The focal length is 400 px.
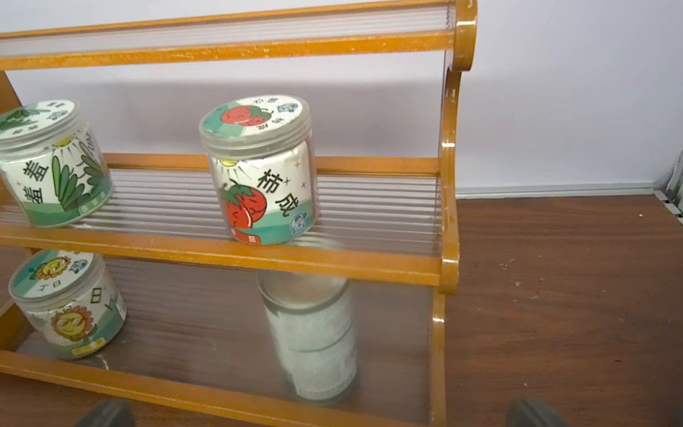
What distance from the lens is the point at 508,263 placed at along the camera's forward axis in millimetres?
517

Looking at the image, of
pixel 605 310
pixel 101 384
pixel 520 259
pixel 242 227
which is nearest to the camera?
pixel 242 227

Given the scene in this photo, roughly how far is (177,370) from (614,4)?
0.610 meters

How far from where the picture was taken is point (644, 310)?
456 mm

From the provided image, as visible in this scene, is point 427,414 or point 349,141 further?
point 349,141

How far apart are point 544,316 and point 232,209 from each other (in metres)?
0.348

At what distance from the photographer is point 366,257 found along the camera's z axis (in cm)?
30.1

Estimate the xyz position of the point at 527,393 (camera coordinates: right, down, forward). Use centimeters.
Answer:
(16.6, 15.1, 39.2)

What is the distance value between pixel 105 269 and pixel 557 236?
0.548 m

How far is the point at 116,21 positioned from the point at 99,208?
278mm

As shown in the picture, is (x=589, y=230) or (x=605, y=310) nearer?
(x=605, y=310)

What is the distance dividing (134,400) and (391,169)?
13.13 inches

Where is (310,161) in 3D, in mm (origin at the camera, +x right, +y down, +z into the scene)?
(-24, -38, 310)

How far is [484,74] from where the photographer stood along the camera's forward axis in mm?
528

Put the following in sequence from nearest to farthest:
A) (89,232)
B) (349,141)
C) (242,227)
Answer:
1. (242,227)
2. (89,232)
3. (349,141)

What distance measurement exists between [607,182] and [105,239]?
0.650 meters

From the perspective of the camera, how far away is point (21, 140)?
307 mm

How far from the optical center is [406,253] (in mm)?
303

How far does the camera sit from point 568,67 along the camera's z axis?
52.3 centimetres

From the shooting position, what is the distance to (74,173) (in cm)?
34.0

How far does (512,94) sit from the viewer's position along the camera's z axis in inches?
21.39

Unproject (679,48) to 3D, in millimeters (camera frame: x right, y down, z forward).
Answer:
(396, -184, 511)

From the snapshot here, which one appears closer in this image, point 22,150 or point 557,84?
point 22,150
